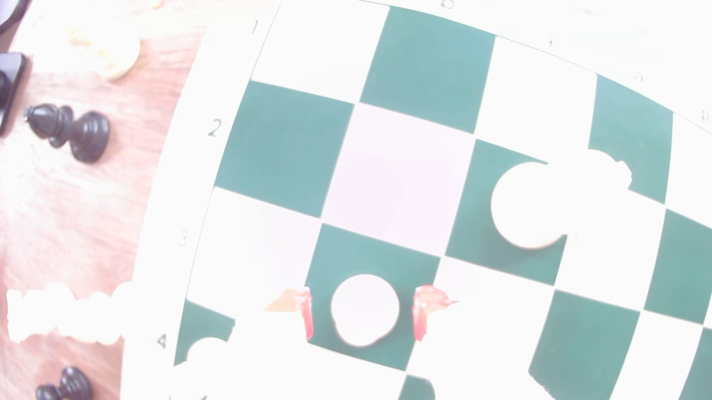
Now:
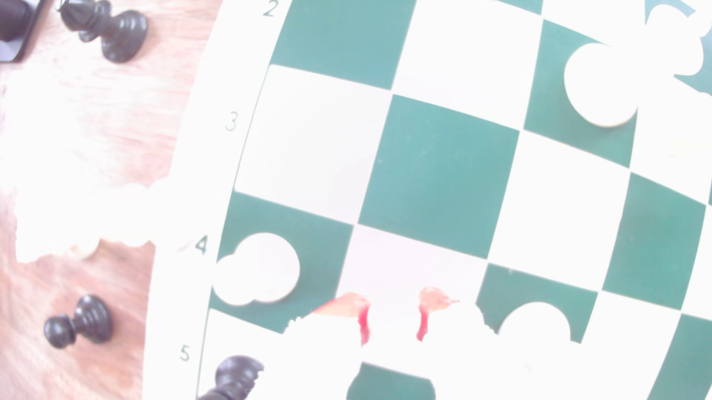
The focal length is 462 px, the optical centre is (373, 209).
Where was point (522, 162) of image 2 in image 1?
[442, 286]
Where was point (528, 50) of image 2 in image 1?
[457, 174]
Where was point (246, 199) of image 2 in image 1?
[197, 308]
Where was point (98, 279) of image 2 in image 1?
[78, 354]
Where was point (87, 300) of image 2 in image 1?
[70, 372]
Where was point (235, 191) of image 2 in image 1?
[187, 300]
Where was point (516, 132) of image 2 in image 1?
[437, 259]
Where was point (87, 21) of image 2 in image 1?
[53, 130]
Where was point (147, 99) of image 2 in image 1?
[111, 204]
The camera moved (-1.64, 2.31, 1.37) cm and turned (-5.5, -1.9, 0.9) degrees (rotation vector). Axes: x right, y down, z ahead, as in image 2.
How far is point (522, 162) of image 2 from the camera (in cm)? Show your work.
Match in image 1: (442, 286)
Lens distortion: too large to triangulate
Depth by eye ≈ 12.2 cm
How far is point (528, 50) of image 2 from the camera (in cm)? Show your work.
Match in image 1: (457, 174)
Lens distortion: too large to triangulate
Depth by eye ≈ 12.1 cm
